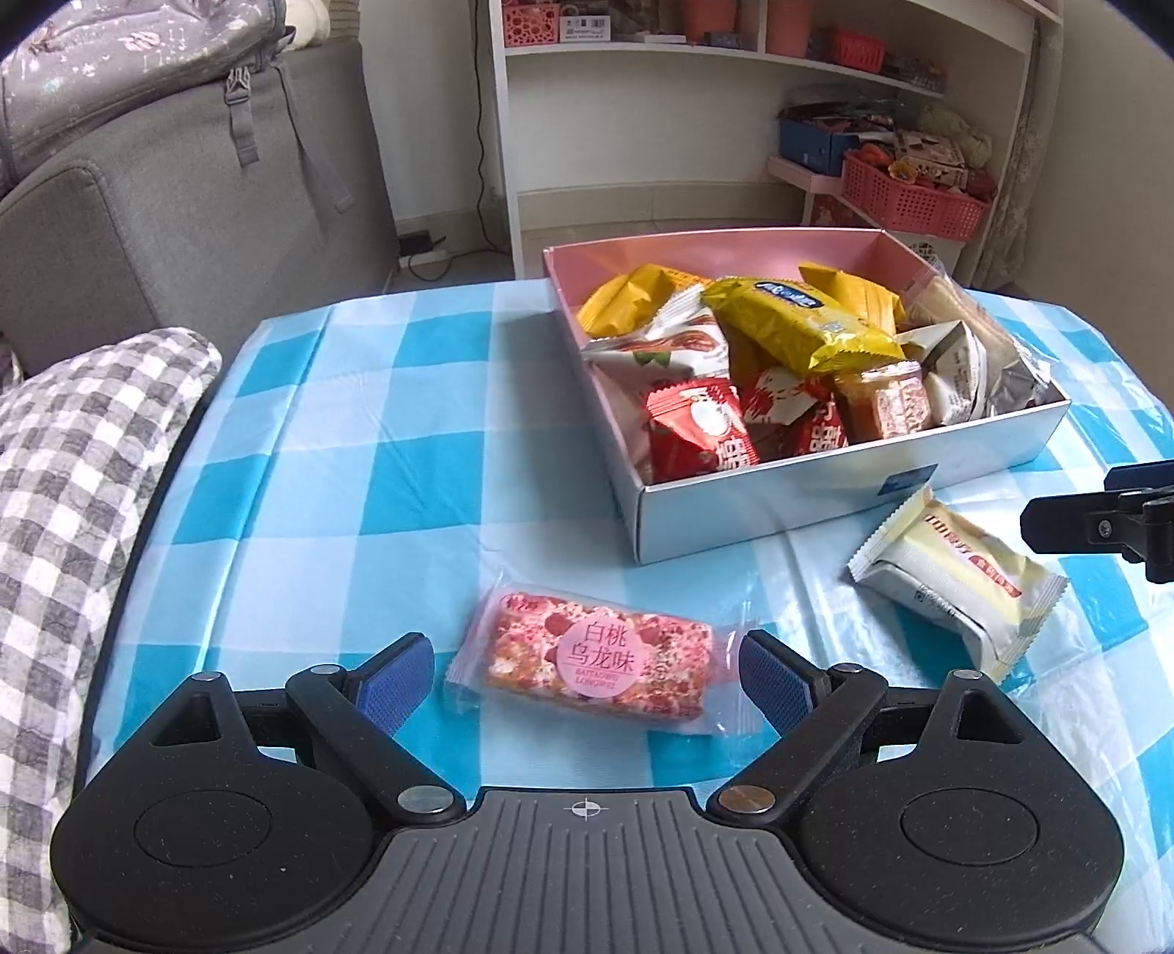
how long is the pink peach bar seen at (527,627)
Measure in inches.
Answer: About 2.8 inches
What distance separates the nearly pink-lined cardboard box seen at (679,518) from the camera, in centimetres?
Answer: About 19.8 centimetres
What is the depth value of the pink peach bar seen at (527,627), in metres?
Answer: About 0.176 metres
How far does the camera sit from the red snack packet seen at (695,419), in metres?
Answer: About 0.185 metres
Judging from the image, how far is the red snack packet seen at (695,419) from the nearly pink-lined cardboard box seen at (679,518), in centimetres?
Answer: About 3.7 centimetres
